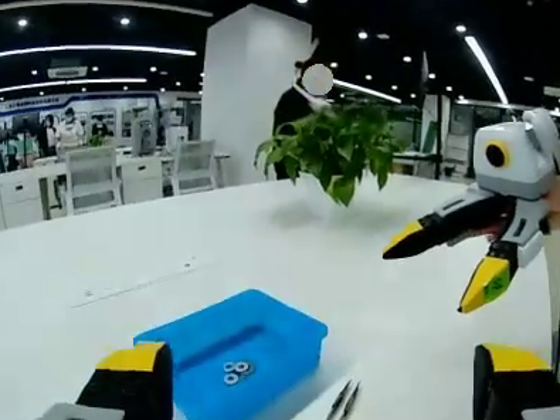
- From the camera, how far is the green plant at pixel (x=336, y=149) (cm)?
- 72.8 centimeters
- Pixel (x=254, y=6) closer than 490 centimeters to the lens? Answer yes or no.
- yes
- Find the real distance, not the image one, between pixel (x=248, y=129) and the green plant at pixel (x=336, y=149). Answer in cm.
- 275.1 centimeters
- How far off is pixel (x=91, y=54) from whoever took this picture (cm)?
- 419.5 centimeters
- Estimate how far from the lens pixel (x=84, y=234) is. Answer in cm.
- 67.2 centimeters
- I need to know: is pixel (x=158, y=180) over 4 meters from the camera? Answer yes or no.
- no
